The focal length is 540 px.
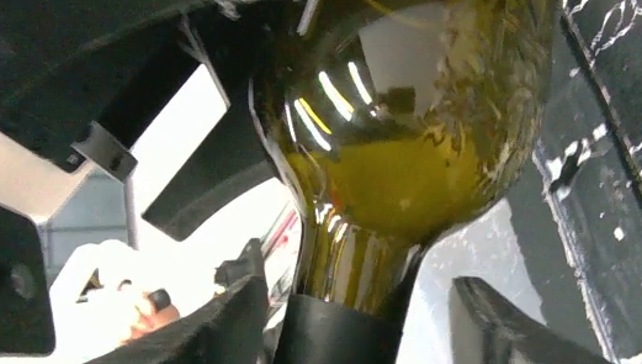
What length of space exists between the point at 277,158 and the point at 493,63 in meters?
0.059

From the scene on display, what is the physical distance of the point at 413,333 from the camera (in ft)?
2.000

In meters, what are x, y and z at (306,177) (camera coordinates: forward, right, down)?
(0.134, -0.003, -0.001)

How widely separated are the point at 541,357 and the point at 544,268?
0.372 m

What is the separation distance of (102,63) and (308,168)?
53mm

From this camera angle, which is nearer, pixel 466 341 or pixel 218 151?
pixel 466 341

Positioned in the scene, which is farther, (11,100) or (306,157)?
(306,157)

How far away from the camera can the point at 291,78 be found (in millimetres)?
132

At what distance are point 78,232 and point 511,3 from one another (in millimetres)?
2228

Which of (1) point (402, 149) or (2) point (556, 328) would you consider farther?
(2) point (556, 328)

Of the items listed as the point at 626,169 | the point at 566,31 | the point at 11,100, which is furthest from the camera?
the point at 566,31

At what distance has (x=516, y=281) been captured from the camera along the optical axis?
0.448m

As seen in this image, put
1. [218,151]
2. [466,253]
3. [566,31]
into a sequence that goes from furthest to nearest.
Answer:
1. [466,253]
2. [566,31]
3. [218,151]

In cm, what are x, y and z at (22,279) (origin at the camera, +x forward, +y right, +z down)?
(15.5, -8.1, 2.7)

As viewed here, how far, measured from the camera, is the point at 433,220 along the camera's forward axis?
0.419 ft

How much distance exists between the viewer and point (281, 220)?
98.1 cm

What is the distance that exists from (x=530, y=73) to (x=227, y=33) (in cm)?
9.0

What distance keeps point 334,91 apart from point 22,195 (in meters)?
0.097

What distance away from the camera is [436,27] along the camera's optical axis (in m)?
0.120

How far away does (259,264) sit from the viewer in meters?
1.072

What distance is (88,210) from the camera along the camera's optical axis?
7.163ft

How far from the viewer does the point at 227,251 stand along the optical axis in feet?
3.712

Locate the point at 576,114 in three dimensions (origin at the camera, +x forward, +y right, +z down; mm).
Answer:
(395, 197, -53)
